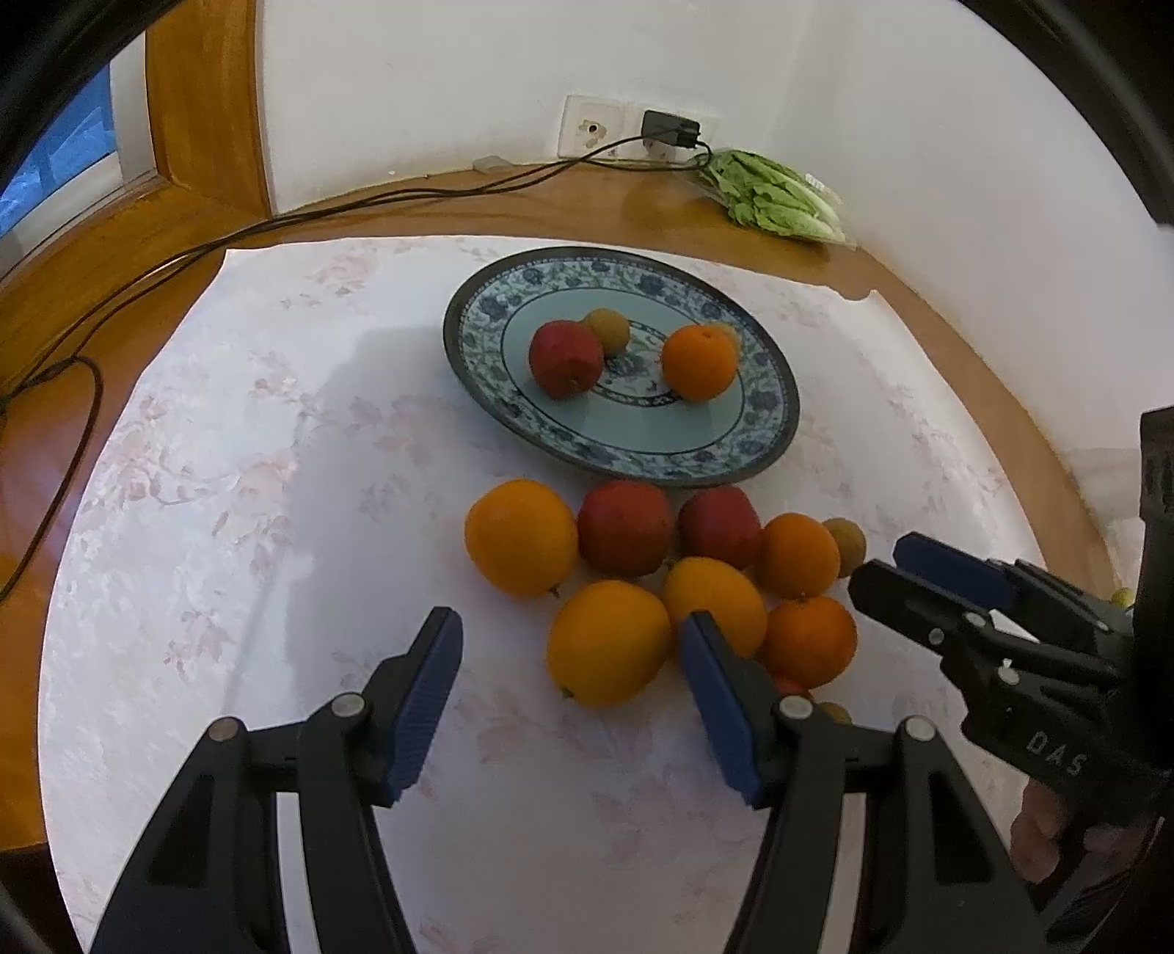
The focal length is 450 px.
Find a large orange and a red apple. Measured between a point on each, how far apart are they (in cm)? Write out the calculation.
Large orange: at (797, 564), depth ≈ 14.2 cm
Red apple: at (564, 352), depth ≈ 17.1 cm
Difference across the image ≈ 11.5 cm
Depth difference = 17.1 - 14.2 = 2.9 cm
Distance = √(difference across the image² + depth difference²) = √(11.5² + 2.9²) = 11.9 cm
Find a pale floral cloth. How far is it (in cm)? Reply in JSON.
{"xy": [287, 478], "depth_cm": 15.1}
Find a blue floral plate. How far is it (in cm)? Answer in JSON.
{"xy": [633, 428], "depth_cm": 18.7}
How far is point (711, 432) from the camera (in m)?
0.193
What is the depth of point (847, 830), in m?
0.111
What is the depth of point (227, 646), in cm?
11.4
